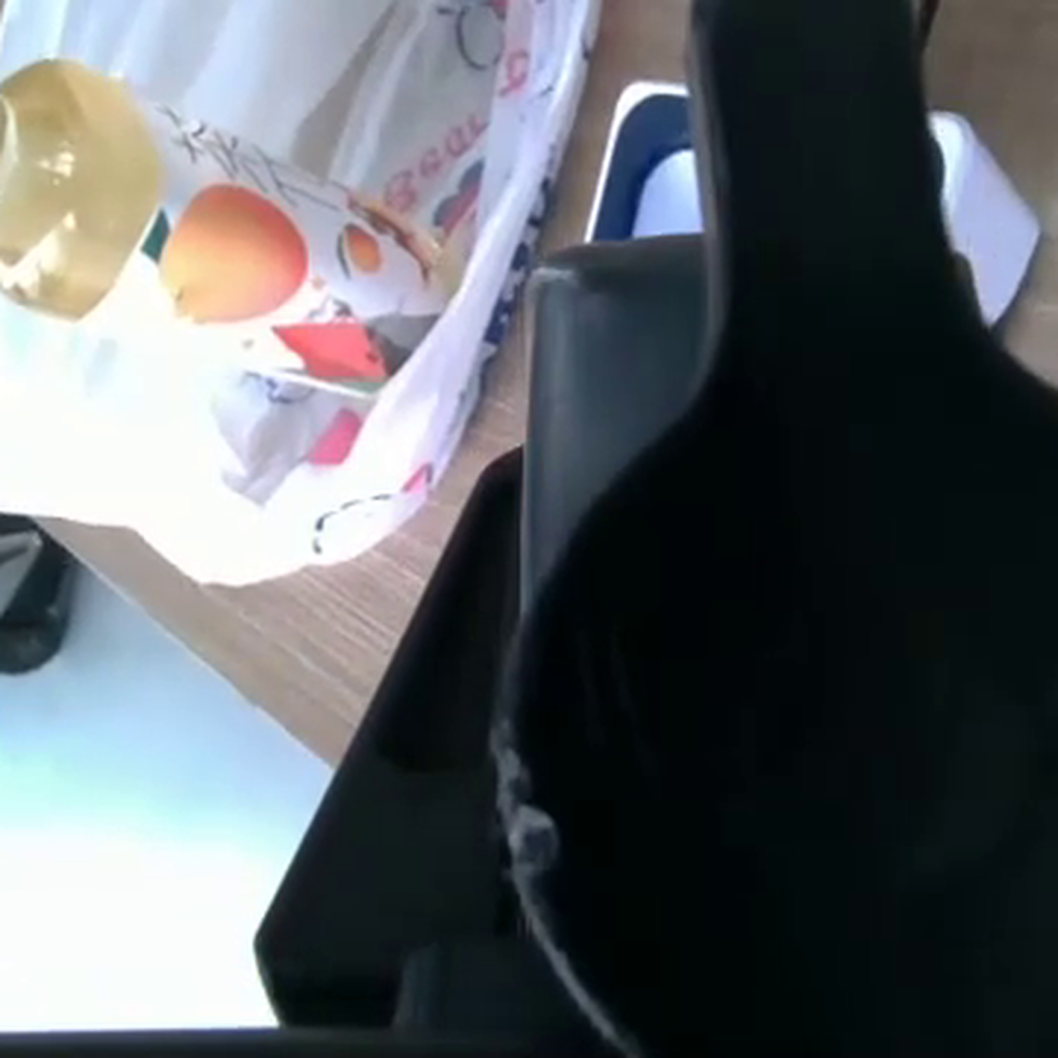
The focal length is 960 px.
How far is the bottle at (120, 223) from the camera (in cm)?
27.6
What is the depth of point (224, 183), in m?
0.277
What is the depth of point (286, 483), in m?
0.300
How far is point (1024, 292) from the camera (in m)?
0.247
